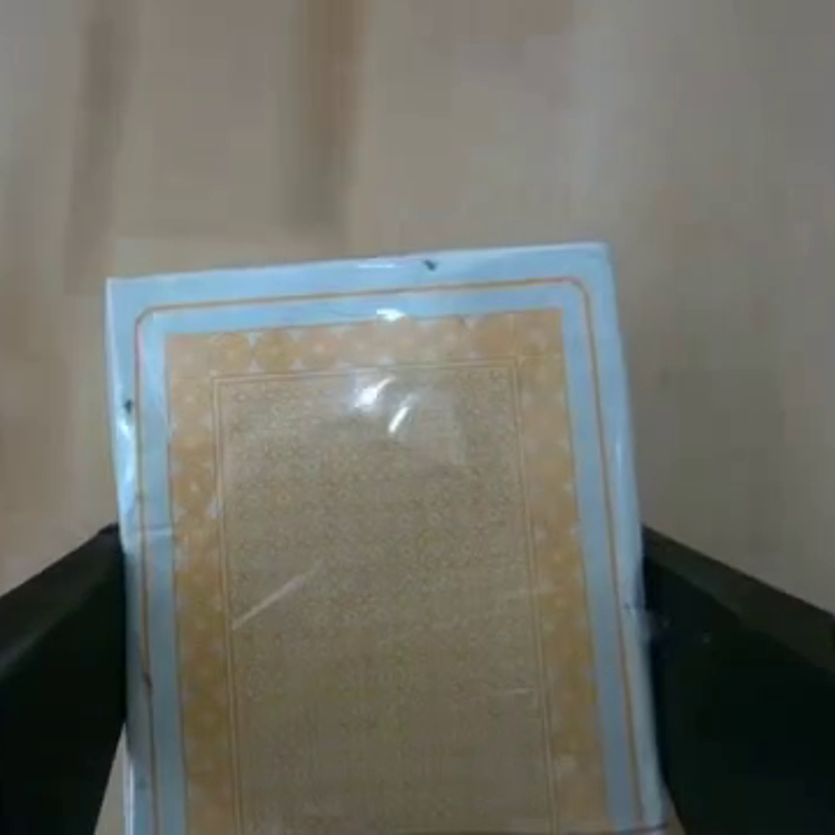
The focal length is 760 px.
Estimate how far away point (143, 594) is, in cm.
9.2
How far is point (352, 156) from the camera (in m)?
0.122
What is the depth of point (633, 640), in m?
0.090
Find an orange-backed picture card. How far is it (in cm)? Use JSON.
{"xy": [387, 680], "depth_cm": 9.2}
